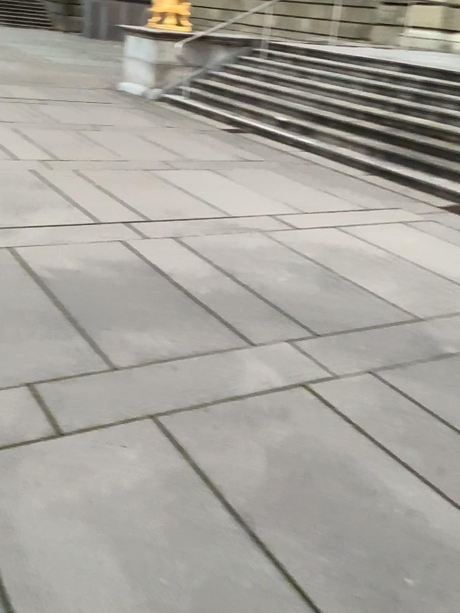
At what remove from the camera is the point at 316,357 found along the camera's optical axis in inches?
137

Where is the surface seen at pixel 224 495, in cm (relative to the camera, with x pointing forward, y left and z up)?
(241, 2, -62)

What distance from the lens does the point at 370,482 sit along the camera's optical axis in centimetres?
257

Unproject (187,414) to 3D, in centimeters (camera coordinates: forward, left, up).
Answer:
(285, 17, -43)

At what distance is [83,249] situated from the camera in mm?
4494

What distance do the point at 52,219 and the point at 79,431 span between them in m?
2.61

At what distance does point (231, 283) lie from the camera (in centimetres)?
426

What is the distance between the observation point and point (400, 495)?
2519 mm

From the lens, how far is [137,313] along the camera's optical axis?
371 centimetres

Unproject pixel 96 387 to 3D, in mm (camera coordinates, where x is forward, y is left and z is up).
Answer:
(2964, 548, -332)

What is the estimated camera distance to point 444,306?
4292 millimetres

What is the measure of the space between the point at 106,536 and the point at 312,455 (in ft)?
2.83

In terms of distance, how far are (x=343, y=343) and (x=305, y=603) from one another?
178 cm

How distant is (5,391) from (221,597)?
1.30 meters

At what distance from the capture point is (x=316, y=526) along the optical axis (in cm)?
232

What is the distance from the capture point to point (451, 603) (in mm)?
2084
